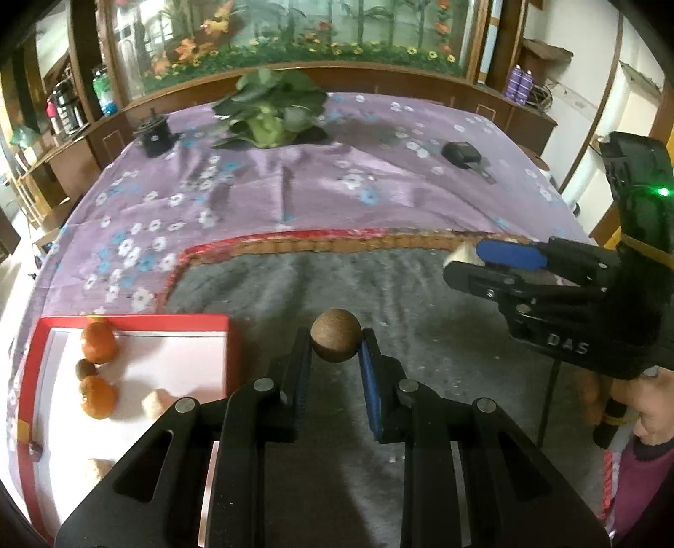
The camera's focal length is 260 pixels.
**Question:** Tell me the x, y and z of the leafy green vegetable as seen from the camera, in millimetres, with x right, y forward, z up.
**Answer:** (-82, 280, 213)

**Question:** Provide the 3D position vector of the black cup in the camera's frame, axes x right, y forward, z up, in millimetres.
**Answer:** (-308, 319, 236)

